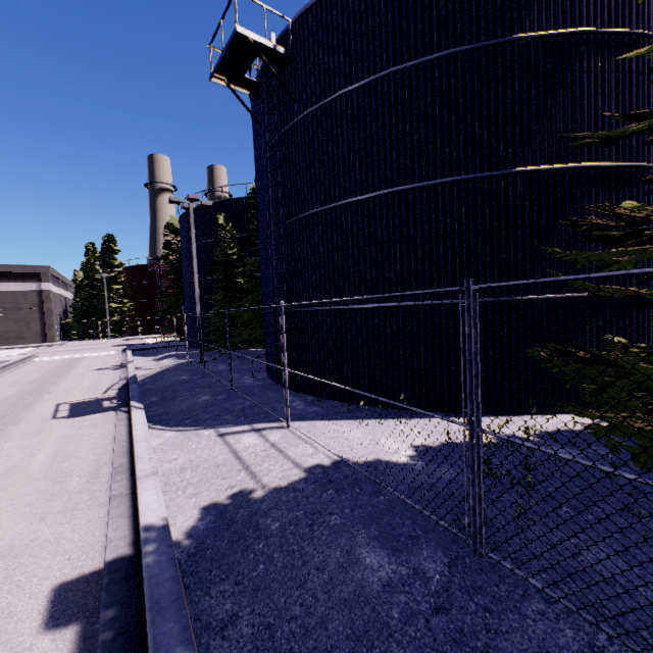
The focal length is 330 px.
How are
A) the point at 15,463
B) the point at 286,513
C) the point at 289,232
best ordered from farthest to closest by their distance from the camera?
the point at 289,232 → the point at 15,463 → the point at 286,513

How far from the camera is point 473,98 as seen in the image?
8.08m

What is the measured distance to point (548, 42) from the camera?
7758mm

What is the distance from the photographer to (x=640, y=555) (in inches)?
143

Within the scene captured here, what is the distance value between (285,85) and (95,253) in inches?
2457

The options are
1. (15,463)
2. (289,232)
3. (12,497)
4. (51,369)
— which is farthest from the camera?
(51,369)

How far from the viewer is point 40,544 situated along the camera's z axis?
14.8ft

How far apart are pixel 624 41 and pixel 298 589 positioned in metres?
13.0

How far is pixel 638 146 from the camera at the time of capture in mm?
7961

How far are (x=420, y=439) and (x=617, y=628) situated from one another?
14.0 ft

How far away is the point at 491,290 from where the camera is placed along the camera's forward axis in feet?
27.1

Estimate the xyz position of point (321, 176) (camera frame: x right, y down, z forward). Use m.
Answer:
(-0.14, -4.67, 10.12)

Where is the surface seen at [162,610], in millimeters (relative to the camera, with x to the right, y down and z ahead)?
(-1534, 2662, 3059)

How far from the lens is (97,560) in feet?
13.6

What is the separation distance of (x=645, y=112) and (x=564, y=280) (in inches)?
201

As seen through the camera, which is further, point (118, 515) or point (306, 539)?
point (118, 515)

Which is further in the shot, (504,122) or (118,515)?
(504,122)

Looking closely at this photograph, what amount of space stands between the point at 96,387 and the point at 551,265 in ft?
59.3

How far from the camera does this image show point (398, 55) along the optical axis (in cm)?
859

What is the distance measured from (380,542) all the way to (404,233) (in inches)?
283

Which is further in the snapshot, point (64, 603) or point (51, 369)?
point (51, 369)

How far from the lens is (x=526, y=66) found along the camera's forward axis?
782cm

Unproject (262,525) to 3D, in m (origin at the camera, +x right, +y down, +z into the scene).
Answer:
(-0.93, 2.91, 4.77)
